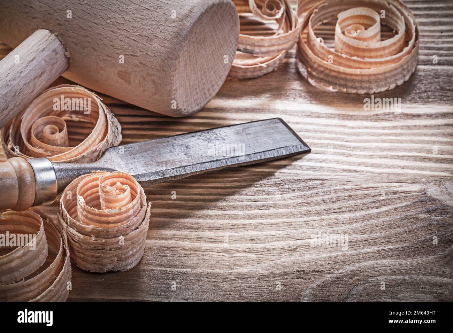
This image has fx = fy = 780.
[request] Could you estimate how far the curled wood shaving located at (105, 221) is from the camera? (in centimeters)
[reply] 33 cm
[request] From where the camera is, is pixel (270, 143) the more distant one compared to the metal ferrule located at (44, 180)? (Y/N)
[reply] Y
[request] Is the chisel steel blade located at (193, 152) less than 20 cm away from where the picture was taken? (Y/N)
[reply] N
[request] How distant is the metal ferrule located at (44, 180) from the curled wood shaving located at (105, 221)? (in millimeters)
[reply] 33 mm
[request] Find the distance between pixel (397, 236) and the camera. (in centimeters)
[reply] 37 cm
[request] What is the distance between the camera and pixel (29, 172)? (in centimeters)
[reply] 33 cm
